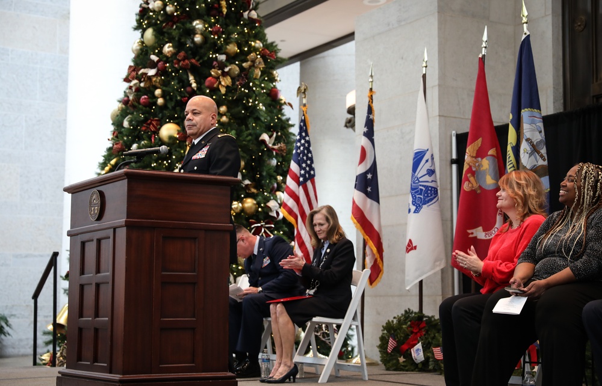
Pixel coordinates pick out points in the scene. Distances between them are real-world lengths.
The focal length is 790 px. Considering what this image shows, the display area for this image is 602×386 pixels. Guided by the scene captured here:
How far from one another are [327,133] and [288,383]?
8536 millimetres

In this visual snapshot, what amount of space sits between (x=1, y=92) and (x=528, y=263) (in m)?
8.21

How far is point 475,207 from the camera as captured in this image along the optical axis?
18.6 feet

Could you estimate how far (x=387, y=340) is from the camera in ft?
20.3

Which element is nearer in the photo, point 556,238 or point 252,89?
point 556,238

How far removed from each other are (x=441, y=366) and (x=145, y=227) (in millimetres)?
3130

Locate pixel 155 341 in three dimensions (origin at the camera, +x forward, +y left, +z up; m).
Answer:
(3.29, 0.61, -0.62)

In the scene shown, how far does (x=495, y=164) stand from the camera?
224 inches

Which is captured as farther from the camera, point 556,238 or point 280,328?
point 280,328

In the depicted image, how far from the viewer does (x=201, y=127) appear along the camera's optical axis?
4254mm

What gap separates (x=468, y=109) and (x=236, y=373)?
2945mm

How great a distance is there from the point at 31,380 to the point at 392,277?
3009 millimetres

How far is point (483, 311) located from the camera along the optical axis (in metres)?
3.84

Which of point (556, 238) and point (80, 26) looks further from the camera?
point (80, 26)

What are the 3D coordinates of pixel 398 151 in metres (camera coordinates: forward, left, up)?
(6.82, -0.85, 0.36)

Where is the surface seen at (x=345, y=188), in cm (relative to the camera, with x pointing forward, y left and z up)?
(1309, -75, 8)

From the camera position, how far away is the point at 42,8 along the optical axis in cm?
1047

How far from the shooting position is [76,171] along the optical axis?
7953 mm

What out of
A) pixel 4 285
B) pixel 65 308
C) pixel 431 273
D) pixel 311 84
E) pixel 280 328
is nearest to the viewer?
pixel 280 328

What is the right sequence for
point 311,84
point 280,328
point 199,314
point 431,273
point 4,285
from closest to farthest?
point 199,314 < point 280,328 < point 431,273 < point 4,285 < point 311,84

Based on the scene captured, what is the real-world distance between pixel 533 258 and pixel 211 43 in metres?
4.06

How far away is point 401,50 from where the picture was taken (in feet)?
22.8

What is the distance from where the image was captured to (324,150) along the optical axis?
43.6ft
